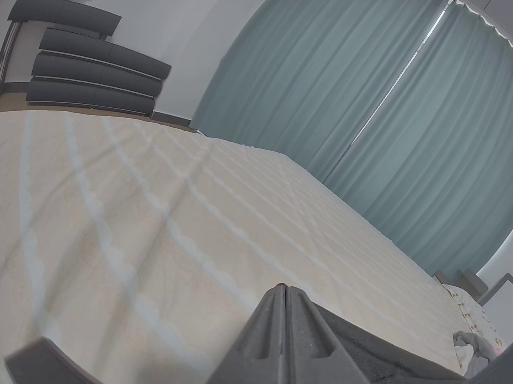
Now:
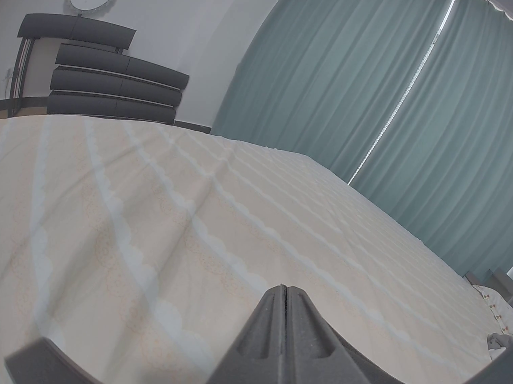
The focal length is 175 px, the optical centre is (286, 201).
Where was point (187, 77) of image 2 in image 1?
[168, 67]
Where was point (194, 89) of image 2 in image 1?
[175, 80]
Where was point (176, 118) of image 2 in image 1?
[155, 109]
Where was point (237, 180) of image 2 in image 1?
[211, 180]
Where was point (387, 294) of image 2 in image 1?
[349, 292]
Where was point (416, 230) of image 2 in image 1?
[388, 230]
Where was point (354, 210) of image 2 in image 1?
[325, 211]
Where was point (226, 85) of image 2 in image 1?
[208, 78]
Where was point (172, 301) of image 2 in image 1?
[149, 295]
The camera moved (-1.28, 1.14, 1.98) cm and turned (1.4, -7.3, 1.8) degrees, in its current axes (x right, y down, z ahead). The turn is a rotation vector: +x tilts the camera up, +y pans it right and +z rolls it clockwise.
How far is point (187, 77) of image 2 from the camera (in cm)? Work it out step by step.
Same point in image 1: (168, 67)
Lens distortion: too large to triangulate
Depth ≈ 130.0 cm
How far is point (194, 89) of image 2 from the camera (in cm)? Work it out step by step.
Same point in image 1: (175, 80)
Lens distortion: too large to triangulate
Depth ≈ 142.7 cm
